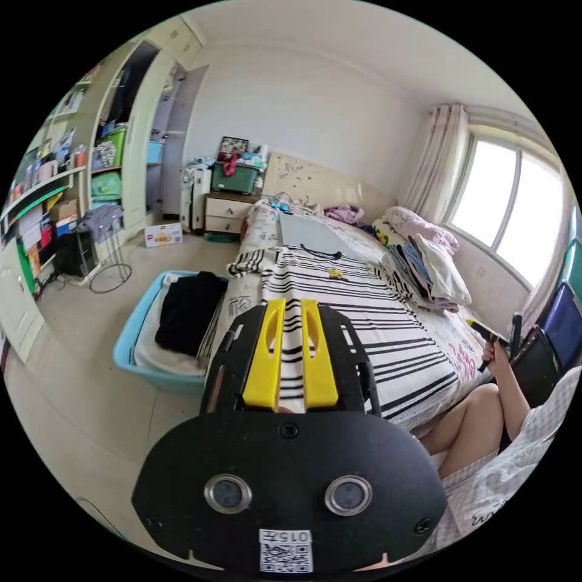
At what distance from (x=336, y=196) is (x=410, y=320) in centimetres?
224.5

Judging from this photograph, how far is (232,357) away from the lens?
7.7 cm

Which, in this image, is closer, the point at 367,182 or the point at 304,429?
the point at 304,429

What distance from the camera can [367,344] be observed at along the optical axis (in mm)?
411

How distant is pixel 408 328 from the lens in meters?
0.529

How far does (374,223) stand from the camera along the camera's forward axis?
1.971 metres

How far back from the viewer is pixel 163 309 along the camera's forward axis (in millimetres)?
612

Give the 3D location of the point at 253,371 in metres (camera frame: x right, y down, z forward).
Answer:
(-0.018, 0.034, 0.071)

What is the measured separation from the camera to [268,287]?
515mm

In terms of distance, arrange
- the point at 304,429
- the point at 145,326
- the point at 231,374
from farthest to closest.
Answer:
1. the point at 145,326
2. the point at 231,374
3. the point at 304,429

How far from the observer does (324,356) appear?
0.078 m

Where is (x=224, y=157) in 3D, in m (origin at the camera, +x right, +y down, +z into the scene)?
(-0.830, -1.650, 1.528)

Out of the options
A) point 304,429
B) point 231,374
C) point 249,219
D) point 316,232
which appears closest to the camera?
point 304,429

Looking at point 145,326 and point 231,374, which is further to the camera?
point 145,326

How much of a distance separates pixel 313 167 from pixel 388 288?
212.3 cm

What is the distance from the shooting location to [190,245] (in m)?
1.643

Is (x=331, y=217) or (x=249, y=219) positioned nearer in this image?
(x=249, y=219)

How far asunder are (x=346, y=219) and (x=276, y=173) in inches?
44.53

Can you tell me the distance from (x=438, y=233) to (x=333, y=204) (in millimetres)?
1518

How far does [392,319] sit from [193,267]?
1.544m

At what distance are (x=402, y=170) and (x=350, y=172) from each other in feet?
3.270

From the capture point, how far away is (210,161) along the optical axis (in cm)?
144.5

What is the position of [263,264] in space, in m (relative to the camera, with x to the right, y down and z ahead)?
(-0.115, -0.123, 0.638)
